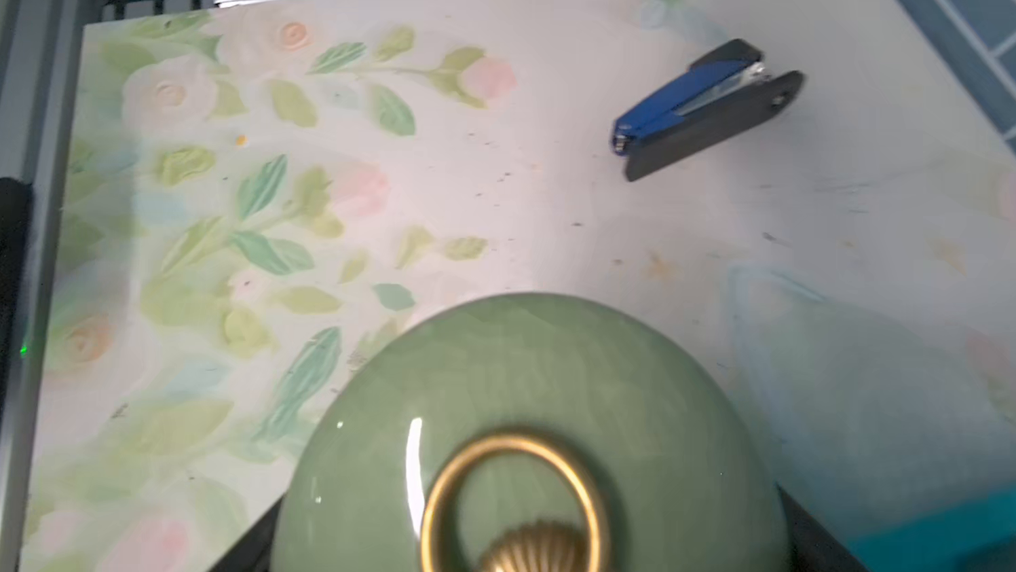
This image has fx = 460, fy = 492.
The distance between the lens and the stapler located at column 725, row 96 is 33.8 centimeters.
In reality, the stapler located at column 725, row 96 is 5.7 centimeters wide.
